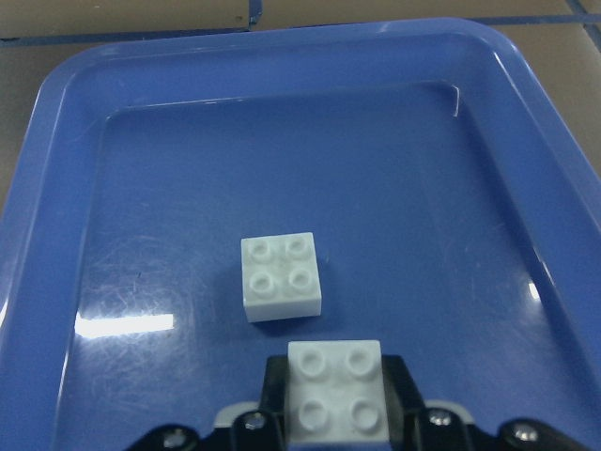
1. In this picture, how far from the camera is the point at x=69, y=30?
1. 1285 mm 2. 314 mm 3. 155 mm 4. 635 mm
2. 314 mm
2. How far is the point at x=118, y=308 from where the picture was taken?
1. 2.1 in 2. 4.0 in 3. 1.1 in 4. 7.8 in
4. 7.8 in
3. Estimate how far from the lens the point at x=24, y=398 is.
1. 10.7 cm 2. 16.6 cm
2. 16.6 cm
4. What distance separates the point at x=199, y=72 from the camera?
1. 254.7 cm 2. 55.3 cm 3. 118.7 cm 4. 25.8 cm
4. 25.8 cm
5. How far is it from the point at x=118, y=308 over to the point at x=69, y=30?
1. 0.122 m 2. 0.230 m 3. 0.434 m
2. 0.230 m
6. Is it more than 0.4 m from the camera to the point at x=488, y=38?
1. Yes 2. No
2. No
